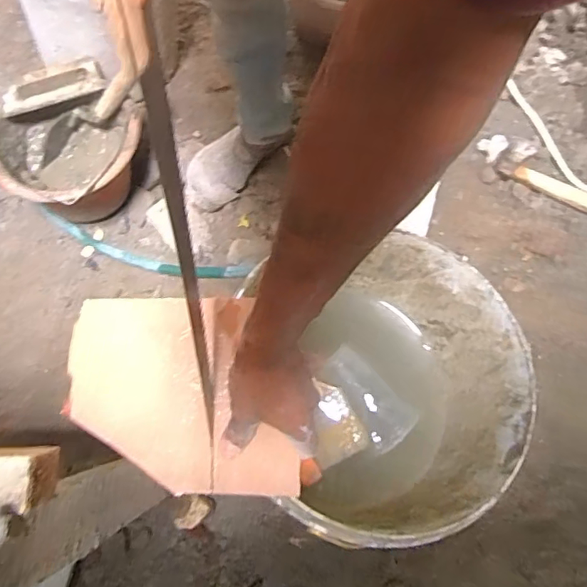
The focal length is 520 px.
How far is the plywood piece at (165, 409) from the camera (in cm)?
48.3
